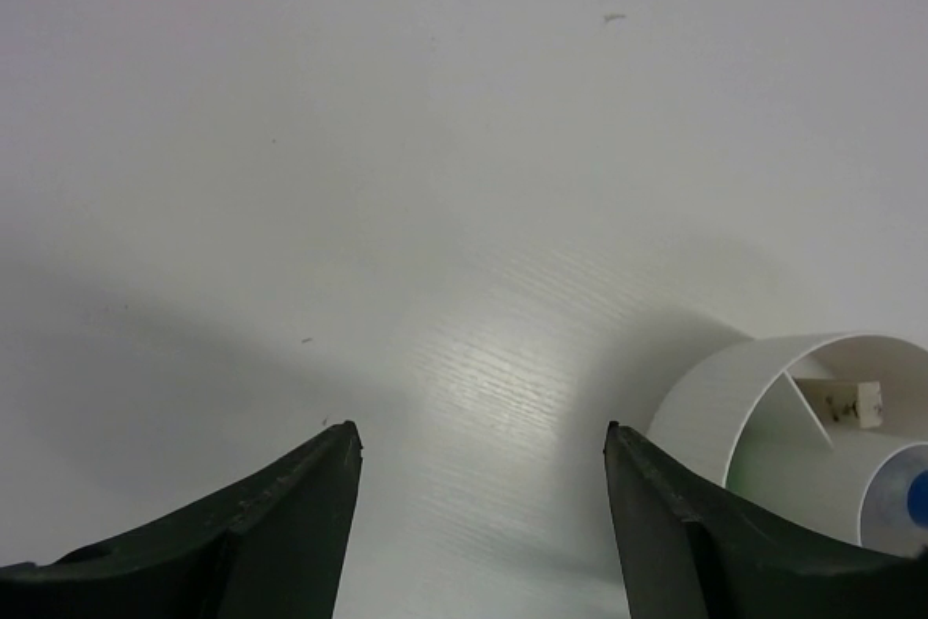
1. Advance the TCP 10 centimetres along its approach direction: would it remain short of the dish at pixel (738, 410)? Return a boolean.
False
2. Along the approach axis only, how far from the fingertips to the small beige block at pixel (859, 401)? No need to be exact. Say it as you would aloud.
Eight centimetres
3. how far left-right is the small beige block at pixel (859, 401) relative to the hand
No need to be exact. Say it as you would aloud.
Right sixteen centimetres
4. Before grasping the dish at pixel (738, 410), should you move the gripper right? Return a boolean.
True
